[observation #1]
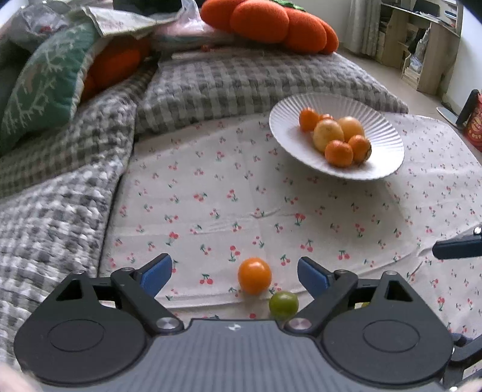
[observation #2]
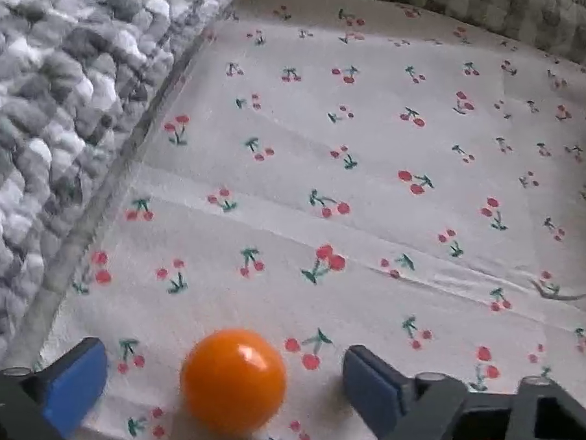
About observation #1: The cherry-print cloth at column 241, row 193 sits 289 mm from the camera.
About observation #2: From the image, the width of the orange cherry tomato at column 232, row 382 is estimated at 31 mm.
